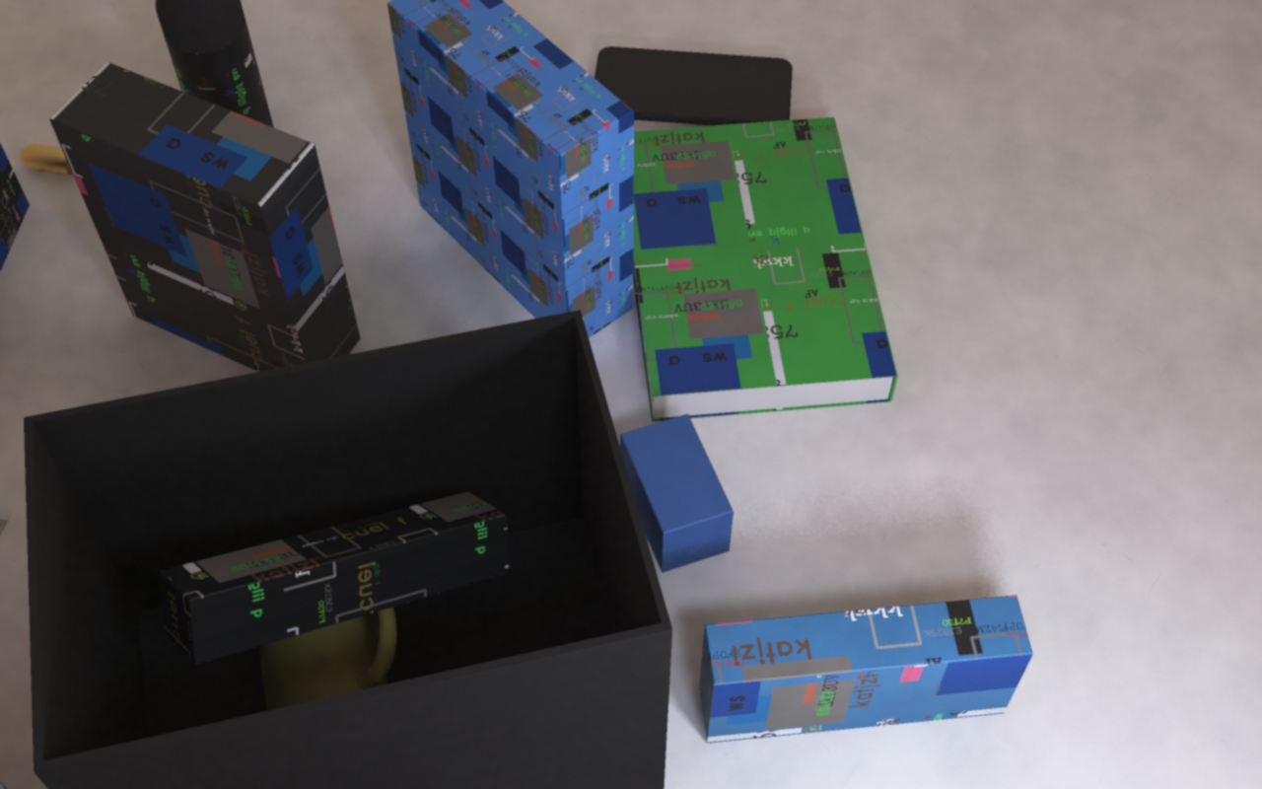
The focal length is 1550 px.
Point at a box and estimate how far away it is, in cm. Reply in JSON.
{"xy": [676, 493], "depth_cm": 98.5}
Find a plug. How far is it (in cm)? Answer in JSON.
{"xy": [44, 159], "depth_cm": 119.7}
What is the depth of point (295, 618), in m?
0.838
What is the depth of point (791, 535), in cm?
102.8
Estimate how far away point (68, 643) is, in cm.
79.7
